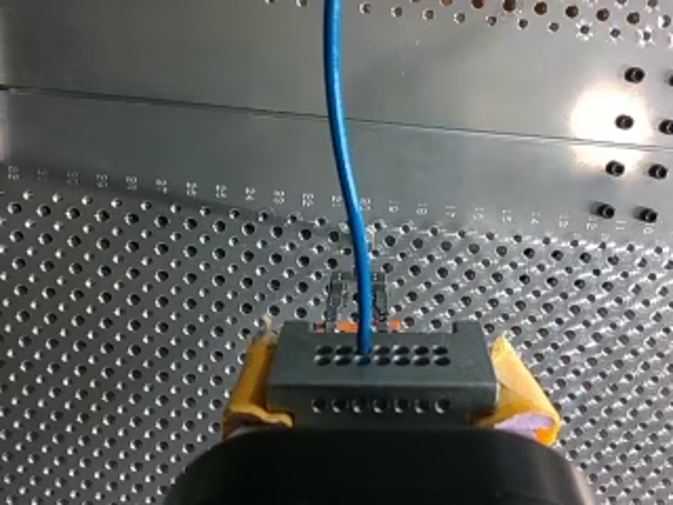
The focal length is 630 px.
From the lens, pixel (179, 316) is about 47 cm away.
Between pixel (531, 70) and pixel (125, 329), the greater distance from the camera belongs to pixel (125, 329).
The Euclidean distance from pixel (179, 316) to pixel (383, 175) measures 18 cm.
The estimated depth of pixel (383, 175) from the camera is 43 cm.
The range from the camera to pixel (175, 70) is 42 cm.
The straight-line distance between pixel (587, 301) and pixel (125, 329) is 34 cm.
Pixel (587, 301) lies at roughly 45 cm from the camera.
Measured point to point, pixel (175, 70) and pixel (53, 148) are 10 cm apart.
